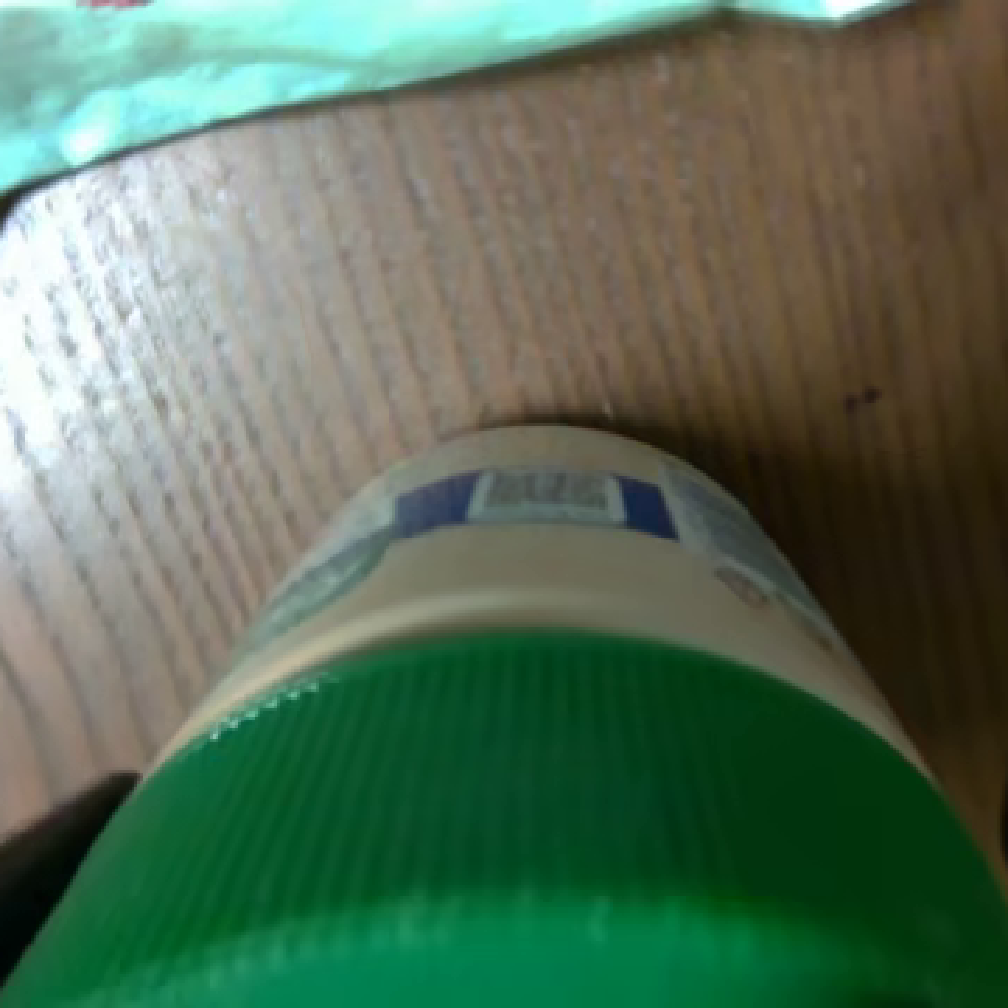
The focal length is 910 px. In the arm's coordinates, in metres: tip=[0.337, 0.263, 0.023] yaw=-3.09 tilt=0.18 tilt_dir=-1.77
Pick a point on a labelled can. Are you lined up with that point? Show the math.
Labelled can: at (541, 782)
Going straight down, the gripper lands at: (550, 697)
Error right in the image ≈ -0.003 m
Error up in the image ≈ 0.026 m (as if seen from straight overhead; perspective puts the point's pixel below the landing spot)
Image right, in the arm's axes = (cos(yaw), sin(yaw)) = (cos(-3.09), sin(-3.09)) = (-0.999, -0.052)
Image up, in the arm's axes = (-sin(yaw), cos(yaw)) = (0.052, -0.999)
Move = error right * image right + error up * image up = -0.003 * (-0.999, -0.052) + 0.026 * (0.052, -0.999) = (0.004, -0.026) m
Goal = tip + move = (0.337, 0.263) + (0.004, -0.026) = (0.341, 0.237) m
Length of the move = sqrt(0.004^2 + (-0.026)^2) = 0.026 m
Lined up (within 0.02 m)? 0.026 >= 0.02, so no
